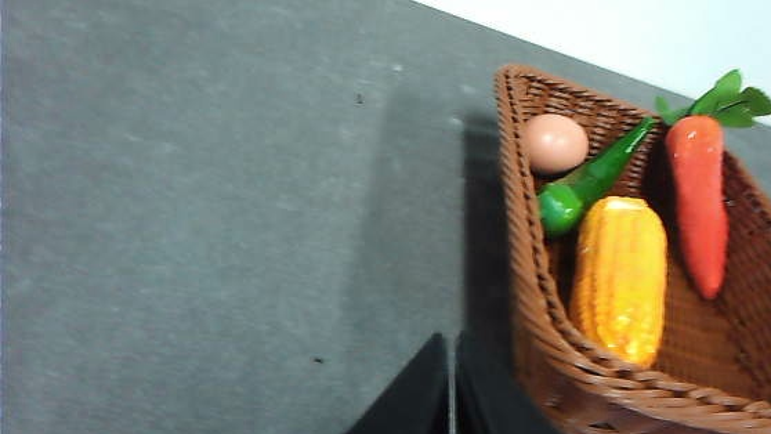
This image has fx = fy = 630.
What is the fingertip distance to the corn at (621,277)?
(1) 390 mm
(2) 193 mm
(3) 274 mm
2

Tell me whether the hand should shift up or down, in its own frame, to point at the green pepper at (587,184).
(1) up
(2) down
2

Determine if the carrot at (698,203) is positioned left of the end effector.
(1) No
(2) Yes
1

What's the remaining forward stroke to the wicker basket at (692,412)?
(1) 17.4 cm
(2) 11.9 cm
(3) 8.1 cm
3

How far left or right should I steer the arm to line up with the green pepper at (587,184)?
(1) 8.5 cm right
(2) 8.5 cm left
1

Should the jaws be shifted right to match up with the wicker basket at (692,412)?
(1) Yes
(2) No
1

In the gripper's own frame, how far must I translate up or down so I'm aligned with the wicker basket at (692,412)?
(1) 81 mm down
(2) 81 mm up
1

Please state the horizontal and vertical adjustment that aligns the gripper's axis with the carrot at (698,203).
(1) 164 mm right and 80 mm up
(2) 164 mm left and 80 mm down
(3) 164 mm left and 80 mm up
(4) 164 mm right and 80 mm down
4

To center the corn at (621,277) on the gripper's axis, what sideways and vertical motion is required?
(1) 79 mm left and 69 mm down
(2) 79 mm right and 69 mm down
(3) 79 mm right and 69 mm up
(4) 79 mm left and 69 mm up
2

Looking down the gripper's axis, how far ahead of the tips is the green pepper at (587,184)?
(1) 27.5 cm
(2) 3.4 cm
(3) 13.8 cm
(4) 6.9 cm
1

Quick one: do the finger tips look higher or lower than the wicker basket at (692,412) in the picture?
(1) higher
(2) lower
1

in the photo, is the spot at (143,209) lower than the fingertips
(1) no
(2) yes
1

